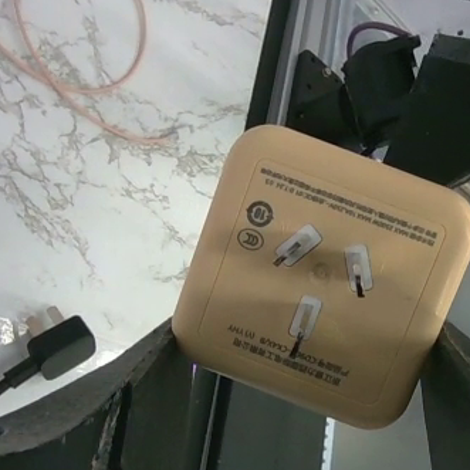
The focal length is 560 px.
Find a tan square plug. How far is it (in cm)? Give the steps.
Pixel: (330, 259)
Edges: (202, 231), (442, 323)
Size in the image = √((442 - 202)² + (323 - 231)²) = 257 px
Real size ≈ 5.5 cm
Distance from the camera = focal length · real size / size in the image = 560 · 5.5 / 257 = 12.0 cm
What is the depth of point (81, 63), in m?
0.420
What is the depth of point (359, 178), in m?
0.116
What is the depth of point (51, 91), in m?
0.397
